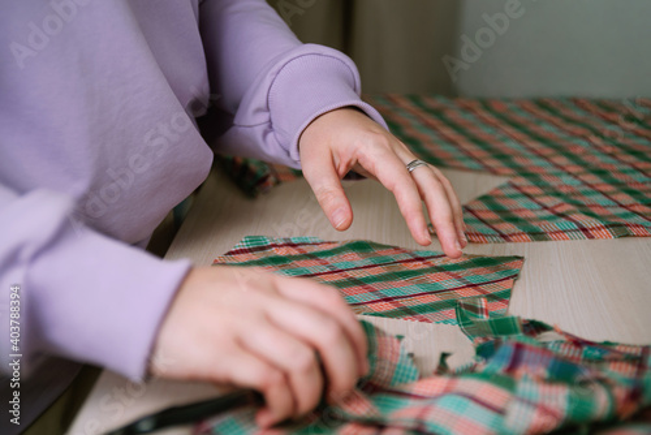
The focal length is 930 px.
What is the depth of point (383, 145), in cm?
79.3
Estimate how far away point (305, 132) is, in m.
0.836
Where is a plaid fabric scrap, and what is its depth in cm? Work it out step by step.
Pixel: (386, 275)
Endpoints: (219, 257), (508, 291)
Apparent size = √((508 - 219)² + (291 - 257)²) = 291 px
Actual size ≈ 25.0 cm
Depth = focal length · actual size / apparent size = 930 · 25.0 / 291 = 79.9 cm
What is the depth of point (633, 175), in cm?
106.5
